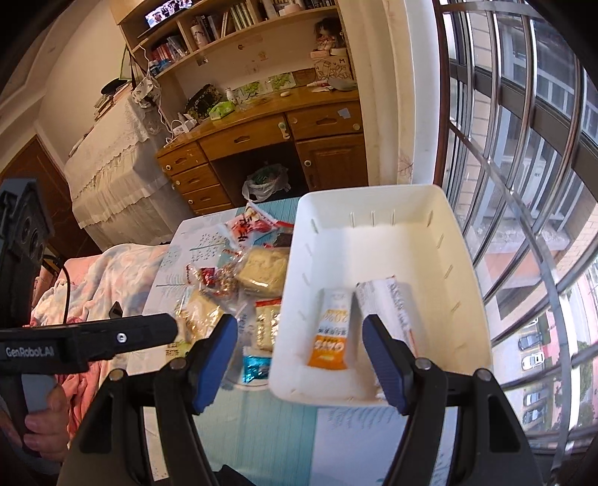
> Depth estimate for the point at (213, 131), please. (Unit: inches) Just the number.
37.7
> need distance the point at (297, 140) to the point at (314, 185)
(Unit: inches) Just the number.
10.8
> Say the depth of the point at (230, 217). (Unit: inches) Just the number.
21.6
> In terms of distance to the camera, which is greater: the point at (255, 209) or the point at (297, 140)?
point at (297, 140)
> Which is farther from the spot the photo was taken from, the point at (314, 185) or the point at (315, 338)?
point at (314, 185)
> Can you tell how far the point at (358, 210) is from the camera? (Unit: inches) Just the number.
15.4
